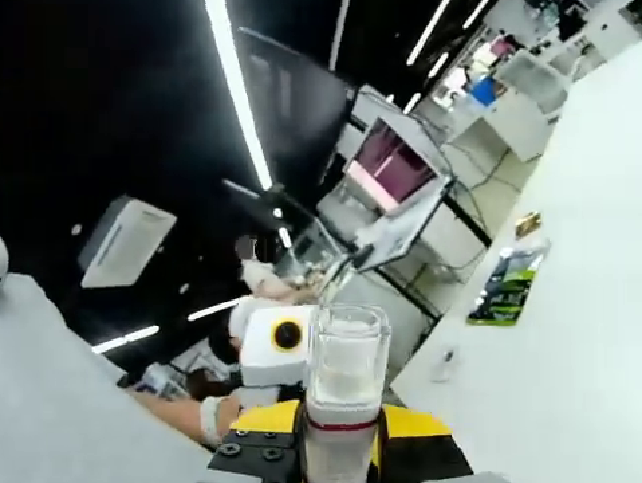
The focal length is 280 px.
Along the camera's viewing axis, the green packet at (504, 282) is 36.2 centimeters out.
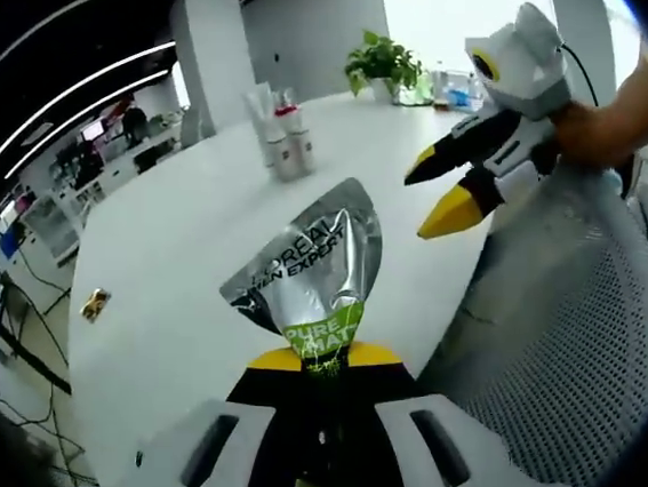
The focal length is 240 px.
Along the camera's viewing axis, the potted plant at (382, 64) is 86.9 centimeters out.
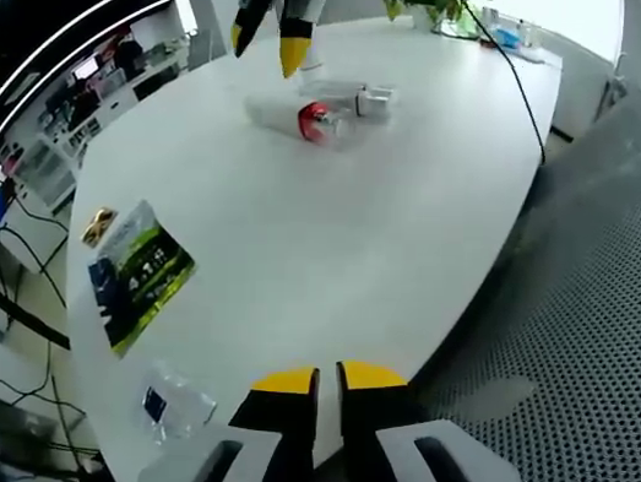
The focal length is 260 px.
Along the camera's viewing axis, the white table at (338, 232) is 19.7 centimeters out.
